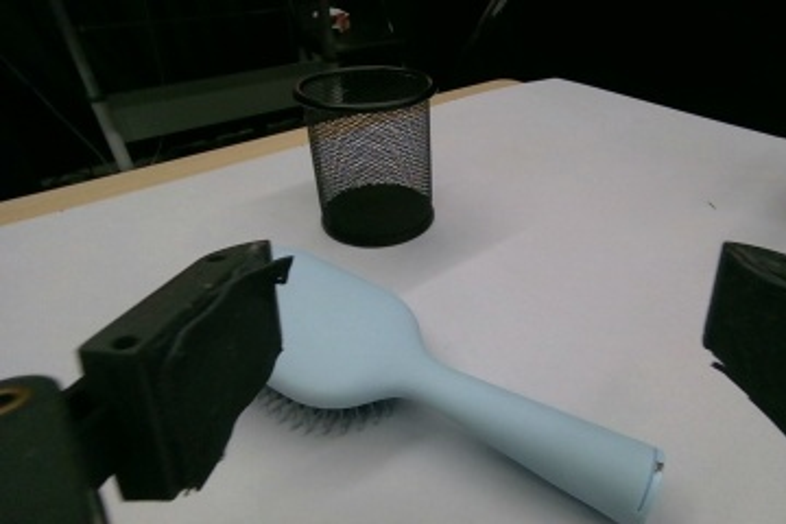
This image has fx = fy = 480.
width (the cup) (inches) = 2.9
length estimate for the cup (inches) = 4.9
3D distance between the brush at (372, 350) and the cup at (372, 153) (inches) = 5.3
